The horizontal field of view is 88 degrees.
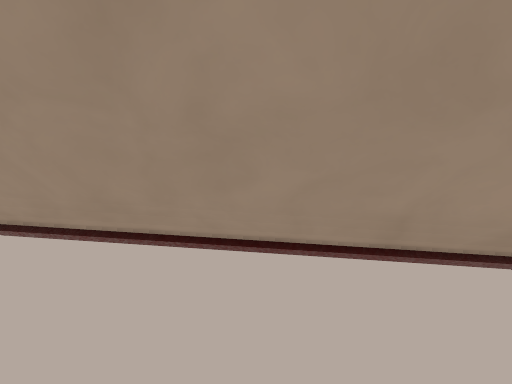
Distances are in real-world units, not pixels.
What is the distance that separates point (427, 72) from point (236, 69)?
18.54 inches

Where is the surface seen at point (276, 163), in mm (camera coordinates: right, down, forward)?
(71, -99, 917)

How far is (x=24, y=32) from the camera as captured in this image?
0.66 m

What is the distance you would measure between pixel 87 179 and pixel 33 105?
1.089 feet

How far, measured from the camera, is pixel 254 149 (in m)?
0.88

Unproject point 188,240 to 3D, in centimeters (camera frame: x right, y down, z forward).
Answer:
(-33.8, 24.3, 132.7)

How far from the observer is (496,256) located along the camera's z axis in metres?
1.24

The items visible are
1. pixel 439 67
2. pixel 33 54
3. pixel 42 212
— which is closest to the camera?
pixel 439 67

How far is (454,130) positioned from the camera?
0.76m

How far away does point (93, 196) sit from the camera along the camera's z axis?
115.6 centimetres

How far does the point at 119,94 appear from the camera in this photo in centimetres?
76.5

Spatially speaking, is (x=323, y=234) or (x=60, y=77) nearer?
(x=60, y=77)

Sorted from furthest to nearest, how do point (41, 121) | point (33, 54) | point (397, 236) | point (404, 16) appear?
1. point (397, 236)
2. point (41, 121)
3. point (33, 54)
4. point (404, 16)

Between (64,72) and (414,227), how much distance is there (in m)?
1.35

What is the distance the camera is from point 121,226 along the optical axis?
1.33m

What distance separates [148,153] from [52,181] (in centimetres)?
50.5

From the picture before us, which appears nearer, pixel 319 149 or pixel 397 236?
pixel 319 149

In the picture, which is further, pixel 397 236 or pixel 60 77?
pixel 397 236

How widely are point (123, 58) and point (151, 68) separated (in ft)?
0.23

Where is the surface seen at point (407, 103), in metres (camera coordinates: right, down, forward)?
(0.407, -0.238, 0.711)

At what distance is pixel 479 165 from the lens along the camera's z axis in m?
0.85

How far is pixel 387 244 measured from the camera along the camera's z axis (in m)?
1.25

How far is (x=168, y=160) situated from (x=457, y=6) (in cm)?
87.6
